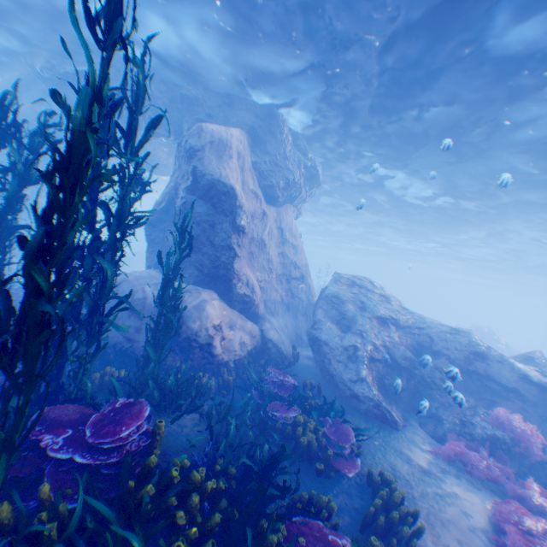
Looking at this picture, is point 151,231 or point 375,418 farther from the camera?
point 151,231

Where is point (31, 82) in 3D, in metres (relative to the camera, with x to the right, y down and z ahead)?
(-15.23, -12.00, 17.19)

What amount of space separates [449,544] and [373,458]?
1926mm

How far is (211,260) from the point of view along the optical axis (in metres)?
10.0

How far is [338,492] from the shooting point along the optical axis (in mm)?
5879

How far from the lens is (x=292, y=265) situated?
14945mm

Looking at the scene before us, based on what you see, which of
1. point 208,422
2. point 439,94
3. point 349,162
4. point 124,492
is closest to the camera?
point 124,492

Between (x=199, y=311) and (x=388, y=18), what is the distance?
10.5 metres

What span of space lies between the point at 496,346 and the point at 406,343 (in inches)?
940

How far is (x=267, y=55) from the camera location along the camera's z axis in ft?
35.1

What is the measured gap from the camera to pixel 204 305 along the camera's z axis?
29.2ft

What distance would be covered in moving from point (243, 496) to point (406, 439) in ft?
19.1

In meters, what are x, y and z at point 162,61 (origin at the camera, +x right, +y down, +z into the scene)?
(-5.11, -9.81, 12.63)

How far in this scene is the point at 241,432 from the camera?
19.4ft

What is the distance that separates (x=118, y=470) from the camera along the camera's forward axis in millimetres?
4035

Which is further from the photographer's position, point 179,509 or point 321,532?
point 321,532

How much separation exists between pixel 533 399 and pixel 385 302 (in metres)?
6.03

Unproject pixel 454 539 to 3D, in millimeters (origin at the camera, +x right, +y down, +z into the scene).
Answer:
(3630, 5346, 5492)

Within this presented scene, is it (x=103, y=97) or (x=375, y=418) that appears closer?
(x=103, y=97)

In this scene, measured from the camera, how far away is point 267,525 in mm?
4109

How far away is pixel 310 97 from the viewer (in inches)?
490

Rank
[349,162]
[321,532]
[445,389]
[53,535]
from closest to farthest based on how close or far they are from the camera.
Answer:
[53,535], [321,532], [445,389], [349,162]

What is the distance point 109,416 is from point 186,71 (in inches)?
579
